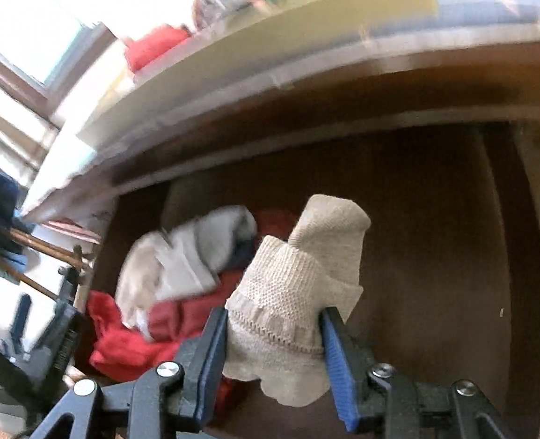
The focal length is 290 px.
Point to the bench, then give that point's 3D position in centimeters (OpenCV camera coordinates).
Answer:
[363,72], at (4.5, -7.2, 12.2)

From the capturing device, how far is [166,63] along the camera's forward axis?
155 millimetres

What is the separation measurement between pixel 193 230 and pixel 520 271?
11.03 inches

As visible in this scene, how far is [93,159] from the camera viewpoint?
0.798 feet

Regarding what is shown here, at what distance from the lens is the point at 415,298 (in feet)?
0.638

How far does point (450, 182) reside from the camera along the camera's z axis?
0.219 metres

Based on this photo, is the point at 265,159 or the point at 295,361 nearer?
the point at 295,361

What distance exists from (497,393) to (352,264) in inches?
6.40

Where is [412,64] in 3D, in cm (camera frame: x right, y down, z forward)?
(6.7, -7.5, 11.0)

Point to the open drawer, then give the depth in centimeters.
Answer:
[434,246], 20.5 centimeters

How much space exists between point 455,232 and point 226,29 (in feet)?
0.715

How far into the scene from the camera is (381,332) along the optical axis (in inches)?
7.67

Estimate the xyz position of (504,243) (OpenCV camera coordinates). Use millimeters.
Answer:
(185, 15, 172)

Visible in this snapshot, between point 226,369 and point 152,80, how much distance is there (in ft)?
0.588

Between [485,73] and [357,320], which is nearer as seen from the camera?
[485,73]

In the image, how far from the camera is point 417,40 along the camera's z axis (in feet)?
0.338

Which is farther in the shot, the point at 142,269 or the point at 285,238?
the point at 142,269

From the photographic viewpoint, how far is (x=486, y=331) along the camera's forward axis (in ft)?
0.506

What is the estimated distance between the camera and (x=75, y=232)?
2.062 ft
